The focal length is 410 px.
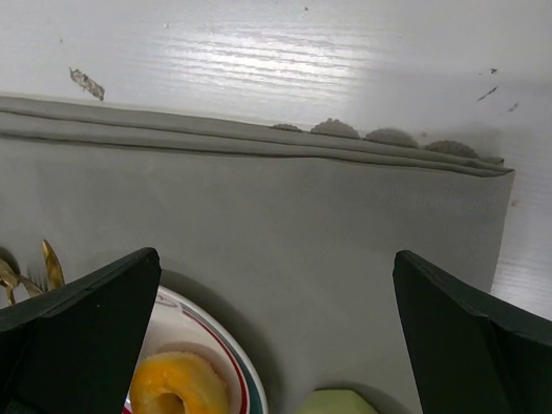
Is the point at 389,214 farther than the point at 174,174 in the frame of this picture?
No

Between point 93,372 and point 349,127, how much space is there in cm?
18.5

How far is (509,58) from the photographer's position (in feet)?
0.655

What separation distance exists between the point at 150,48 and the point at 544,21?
0.223 m

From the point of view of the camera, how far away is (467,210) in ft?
0.689

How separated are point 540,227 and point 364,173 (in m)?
0.103

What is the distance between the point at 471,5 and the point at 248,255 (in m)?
0.196

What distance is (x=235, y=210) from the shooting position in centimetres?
27.0

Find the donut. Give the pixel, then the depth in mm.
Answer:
(177,401), 331 mm

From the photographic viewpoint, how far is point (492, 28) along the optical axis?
0.649ft

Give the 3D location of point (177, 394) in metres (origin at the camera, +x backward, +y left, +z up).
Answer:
(-0.305, 0.072, -0.138)

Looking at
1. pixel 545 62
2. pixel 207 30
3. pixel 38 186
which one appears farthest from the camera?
pixel 38 186

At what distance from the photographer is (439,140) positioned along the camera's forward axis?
0.225 m

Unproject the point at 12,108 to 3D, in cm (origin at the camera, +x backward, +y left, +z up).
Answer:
(-31.9, 20.2, 7.5)

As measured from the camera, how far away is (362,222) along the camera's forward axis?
242 millimetres

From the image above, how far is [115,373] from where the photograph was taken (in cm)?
11.6

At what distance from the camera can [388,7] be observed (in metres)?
0.211

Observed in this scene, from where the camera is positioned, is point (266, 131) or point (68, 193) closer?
point (266, 131)
